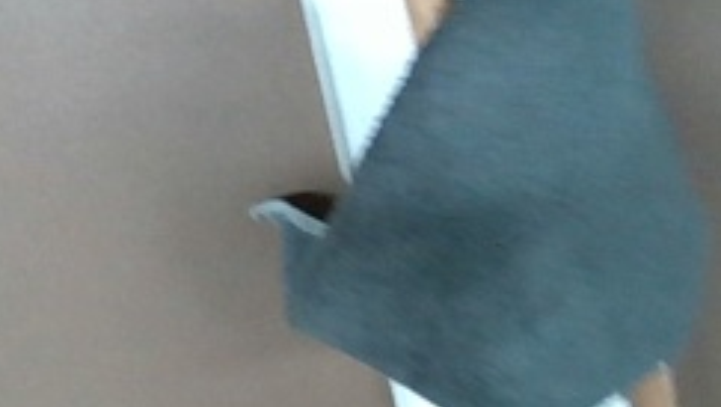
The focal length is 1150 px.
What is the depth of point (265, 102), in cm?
45.3
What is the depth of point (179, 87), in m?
0.456
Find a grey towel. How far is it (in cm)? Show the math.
Position in the image: (508, 256)
Edges: (383, 371), (650, 84)
Size in pixels = √((650 − 383)² + (371 − 84)²) = 392 px
True size ≈ 11.8 cm
Distance from the camera = focal length × true size ÷ size in pixels = 1150 × 11.8 ÷ 392 = 34.6 cm
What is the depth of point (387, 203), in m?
0.326
